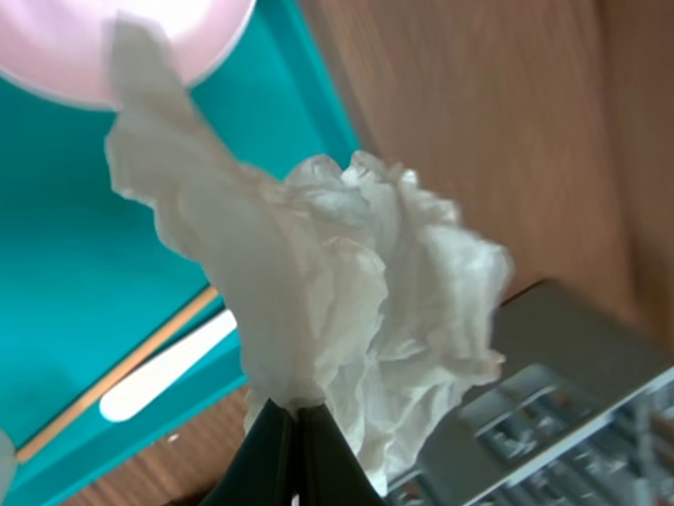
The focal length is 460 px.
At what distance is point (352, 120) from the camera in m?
0.260

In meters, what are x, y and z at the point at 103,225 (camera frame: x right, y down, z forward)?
(-0.119, -0.014, 0.225)

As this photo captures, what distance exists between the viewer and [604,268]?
381mm

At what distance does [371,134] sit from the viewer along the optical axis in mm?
268

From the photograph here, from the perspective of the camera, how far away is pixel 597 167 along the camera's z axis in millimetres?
342

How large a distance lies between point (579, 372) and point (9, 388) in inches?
12.78

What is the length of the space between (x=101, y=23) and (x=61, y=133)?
0.173 ft

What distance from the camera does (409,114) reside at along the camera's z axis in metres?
0.273

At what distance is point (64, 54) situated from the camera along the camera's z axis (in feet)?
0.622

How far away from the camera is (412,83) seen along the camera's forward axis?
0.878 feet

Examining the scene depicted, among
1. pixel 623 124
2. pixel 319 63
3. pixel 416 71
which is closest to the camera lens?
pixel 319 63

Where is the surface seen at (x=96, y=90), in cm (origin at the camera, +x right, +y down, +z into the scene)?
(-9.7, -6.6, 17.9)

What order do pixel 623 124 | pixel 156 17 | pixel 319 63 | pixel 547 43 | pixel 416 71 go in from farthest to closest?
pixel 623 124 → pixel 547 43 → pixel 416 71 → pixel 319 63 → pixel 156 17

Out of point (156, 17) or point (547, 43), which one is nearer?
point (156, 17)

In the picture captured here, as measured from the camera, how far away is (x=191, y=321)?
0.257 metres

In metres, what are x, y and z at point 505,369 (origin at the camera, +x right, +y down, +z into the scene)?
(0.107, 0.075, 0.306)

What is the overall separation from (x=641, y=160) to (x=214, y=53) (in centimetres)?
29.0

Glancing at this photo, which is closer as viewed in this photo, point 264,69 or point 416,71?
point 264,69

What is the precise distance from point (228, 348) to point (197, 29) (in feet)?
0.569

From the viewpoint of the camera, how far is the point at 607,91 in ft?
1.048

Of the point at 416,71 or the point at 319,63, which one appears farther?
the point at 416,71

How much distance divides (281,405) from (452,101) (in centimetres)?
24.1

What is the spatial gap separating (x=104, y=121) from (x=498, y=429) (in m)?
0.270
